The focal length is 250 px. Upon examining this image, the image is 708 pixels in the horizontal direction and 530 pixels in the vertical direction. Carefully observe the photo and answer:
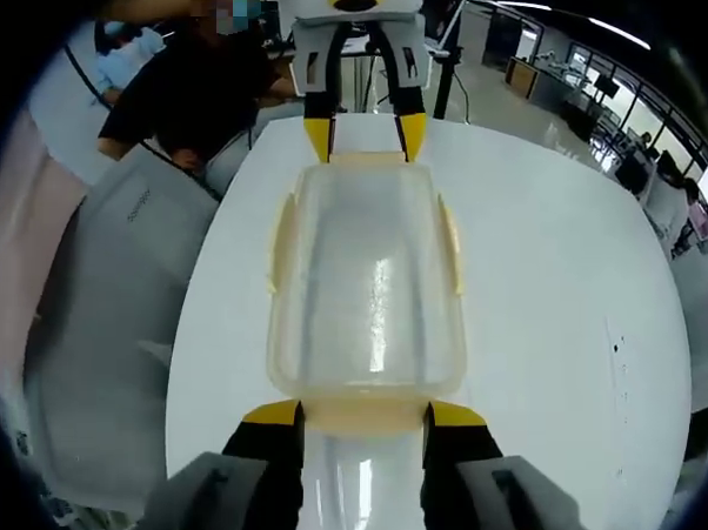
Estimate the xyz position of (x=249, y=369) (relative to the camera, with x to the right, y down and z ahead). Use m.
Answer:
(-0.100, 0.098, 0.207)

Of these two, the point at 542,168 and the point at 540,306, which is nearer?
the point at 540,306

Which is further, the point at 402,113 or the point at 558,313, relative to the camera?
the point at 558,313

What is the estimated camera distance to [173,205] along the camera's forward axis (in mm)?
284

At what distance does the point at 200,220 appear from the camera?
1.054 feet

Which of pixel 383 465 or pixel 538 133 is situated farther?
pixel 538 133

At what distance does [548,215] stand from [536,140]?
2.666 metres

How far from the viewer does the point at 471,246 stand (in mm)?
274

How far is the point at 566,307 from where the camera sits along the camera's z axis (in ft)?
0.749

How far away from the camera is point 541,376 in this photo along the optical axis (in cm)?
18.9

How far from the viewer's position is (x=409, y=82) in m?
0.145

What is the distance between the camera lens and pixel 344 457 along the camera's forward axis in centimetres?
16.5

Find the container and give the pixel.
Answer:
(367,281)

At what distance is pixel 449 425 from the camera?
0.270 feet

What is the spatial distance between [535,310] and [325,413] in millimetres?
256

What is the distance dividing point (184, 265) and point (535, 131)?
3397 mm

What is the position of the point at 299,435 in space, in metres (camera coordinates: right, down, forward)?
(-0.024, 0.070, 0.084)

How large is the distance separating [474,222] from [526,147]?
0.351 metres
